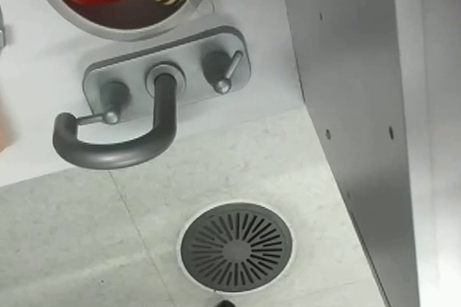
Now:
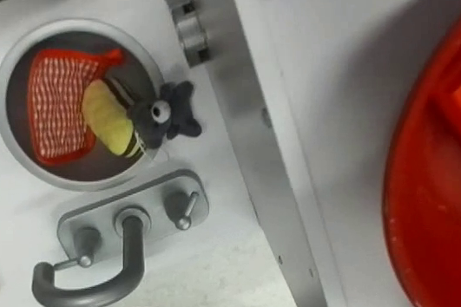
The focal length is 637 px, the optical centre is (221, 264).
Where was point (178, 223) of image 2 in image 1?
[216, 85]
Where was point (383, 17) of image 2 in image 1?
out of view
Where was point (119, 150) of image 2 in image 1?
out of view
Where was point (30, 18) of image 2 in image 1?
out of view
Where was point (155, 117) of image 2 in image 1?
out of view
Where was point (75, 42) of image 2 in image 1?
out of view
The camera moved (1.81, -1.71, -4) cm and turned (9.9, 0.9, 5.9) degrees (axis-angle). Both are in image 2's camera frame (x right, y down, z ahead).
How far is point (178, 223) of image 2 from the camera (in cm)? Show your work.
Match in image 1: (216, 85)
Lens distortion: small
Corrected for the turn = (216, 85) rotated by (-9.9, -0.9, -5.9) degrees = (194, 201)
Shift in y = 201 − 223 = -22 px
Pixels from centre = 201 − 264 = -63 px
Depth = (focal length × move down − pixels from centre × move ahead) / shift = (637 × (-1.71) − (-63) × (-4)) / (-22) = (-1089.27 − 252) / (-22) = -1341.27 / (-22) = 61.0 cm
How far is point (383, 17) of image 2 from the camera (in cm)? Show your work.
Match in image 1: out of view, so can't triangulate
Depth by eye ≈ 23.2 cm
